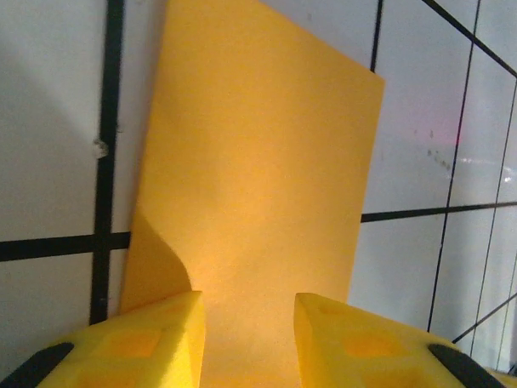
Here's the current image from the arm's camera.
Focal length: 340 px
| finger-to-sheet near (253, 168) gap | 4.0 cm |
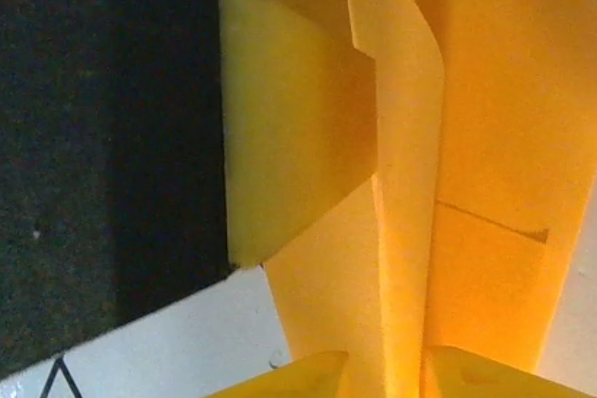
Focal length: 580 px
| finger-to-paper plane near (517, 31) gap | 6.6 cm |
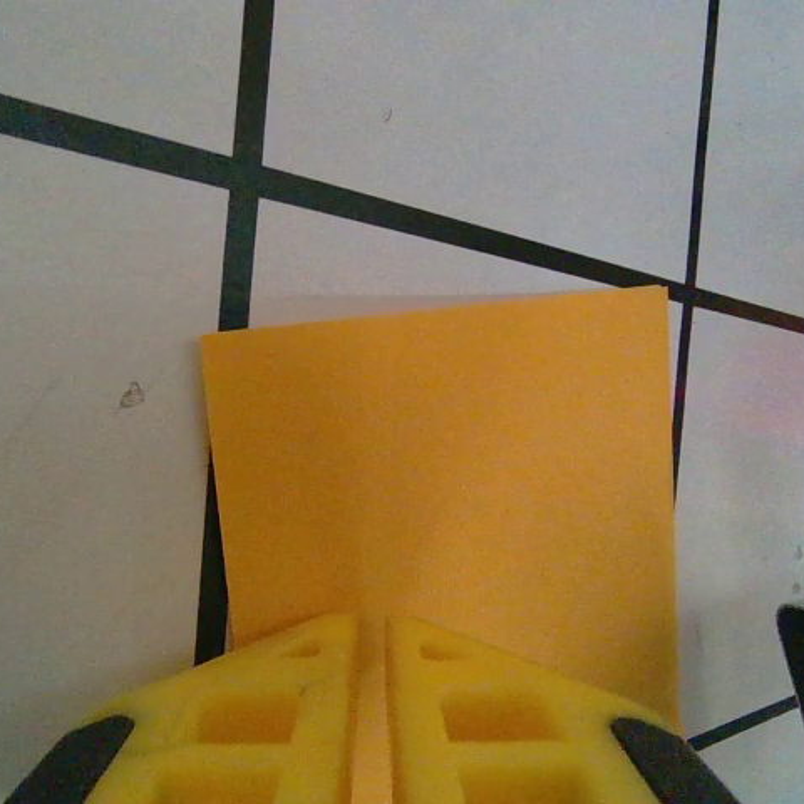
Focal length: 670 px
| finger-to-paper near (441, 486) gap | 2.6 cm |
